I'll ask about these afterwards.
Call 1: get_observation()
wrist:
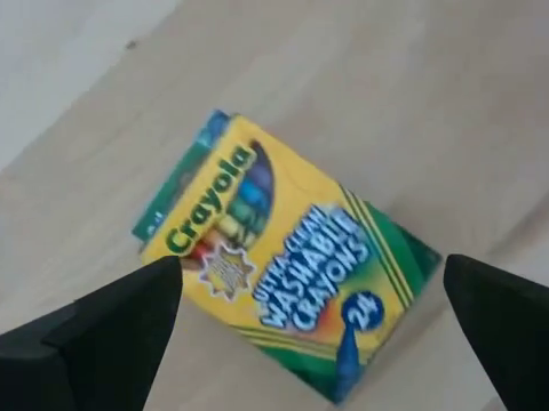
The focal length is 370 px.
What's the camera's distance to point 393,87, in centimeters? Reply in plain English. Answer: That's 17.4 centimetres.
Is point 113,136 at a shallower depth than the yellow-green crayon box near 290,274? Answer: no
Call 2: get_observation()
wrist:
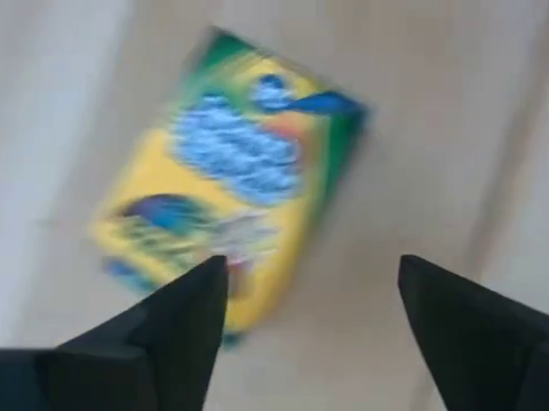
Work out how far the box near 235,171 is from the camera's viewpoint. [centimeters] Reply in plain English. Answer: Somewhere near 13.5 centimetres.
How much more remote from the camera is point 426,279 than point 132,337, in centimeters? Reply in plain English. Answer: About 2.7 centimetres.
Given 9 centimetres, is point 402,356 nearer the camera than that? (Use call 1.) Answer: no
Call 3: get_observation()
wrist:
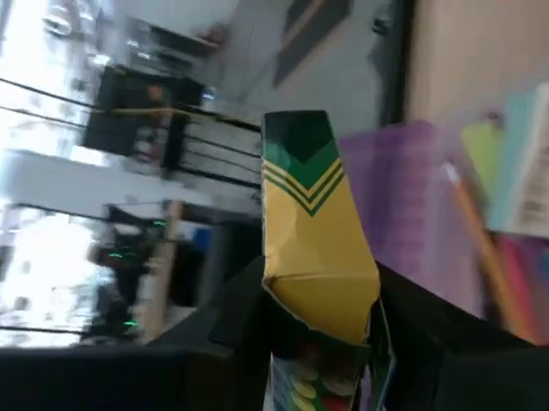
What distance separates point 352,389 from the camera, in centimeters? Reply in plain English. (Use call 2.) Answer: Around 15.3 centimetres.
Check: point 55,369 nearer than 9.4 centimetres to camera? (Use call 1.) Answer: yes
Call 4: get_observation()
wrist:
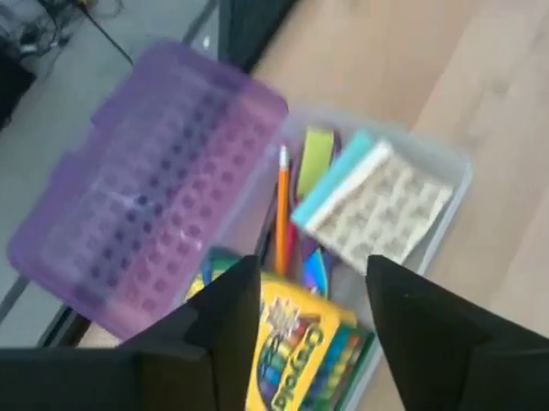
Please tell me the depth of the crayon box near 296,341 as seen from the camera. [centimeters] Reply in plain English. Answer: Around 20.2 centimetres.
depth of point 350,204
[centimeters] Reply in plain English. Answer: Looks like 23.7 centimetres.
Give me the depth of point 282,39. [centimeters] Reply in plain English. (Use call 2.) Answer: Maybe 16.9 centimetres.
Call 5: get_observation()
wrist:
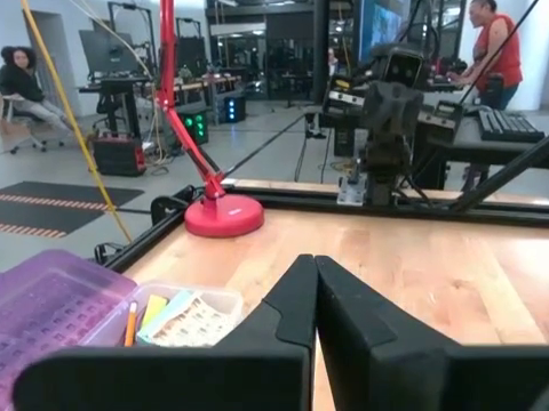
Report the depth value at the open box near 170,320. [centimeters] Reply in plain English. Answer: About 39.4 centimetres.
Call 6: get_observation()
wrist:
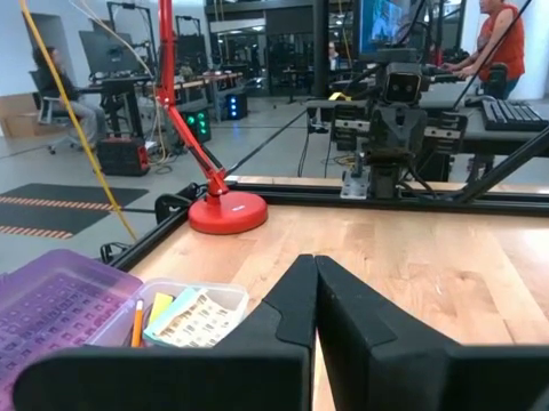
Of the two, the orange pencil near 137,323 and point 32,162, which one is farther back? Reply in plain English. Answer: It's point 32,162.
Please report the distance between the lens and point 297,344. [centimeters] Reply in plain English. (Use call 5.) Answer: 5.9 centimetres from the camera.
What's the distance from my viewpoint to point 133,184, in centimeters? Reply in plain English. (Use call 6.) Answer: The depth is 386.4 centimetres.
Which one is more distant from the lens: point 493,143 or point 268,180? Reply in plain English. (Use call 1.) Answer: Point 493,143, I'd say.
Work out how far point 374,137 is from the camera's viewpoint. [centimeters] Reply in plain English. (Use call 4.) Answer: Depth: 23.7 centimetres.
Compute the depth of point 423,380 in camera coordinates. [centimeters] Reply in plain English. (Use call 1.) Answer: I'd say 16.6 centimetres.
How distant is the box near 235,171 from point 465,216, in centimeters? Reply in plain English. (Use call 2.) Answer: Estimated: 9.7 centimetres.
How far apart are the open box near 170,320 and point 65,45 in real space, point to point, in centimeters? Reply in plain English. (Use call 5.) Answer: roughly 624.7 centimetres
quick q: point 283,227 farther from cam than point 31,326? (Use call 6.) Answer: yes
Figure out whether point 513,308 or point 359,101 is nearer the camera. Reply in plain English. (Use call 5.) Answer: Point 513,308, by the look of it.
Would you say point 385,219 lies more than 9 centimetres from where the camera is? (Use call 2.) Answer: yes
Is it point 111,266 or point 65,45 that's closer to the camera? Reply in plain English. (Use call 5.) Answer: Point 111,266 is the nearer one.
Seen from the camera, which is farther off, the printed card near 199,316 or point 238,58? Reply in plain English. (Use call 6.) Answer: The more distant is point 238,58.
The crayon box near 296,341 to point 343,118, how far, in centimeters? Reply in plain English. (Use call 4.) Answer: Best guess: 14.7 centimetres.
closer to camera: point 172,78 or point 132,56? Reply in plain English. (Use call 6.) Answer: Pretty sure it's point 172,78.
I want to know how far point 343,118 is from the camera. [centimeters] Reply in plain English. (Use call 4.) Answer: Maybe 25.1 centimetres.
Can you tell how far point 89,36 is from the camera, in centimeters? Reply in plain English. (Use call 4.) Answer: About 196.1 centimetres.
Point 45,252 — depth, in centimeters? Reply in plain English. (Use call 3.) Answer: 303.9 centimetres, roughly.
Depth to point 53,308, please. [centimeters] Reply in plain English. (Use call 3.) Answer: 302.5 centimetres from the camera.
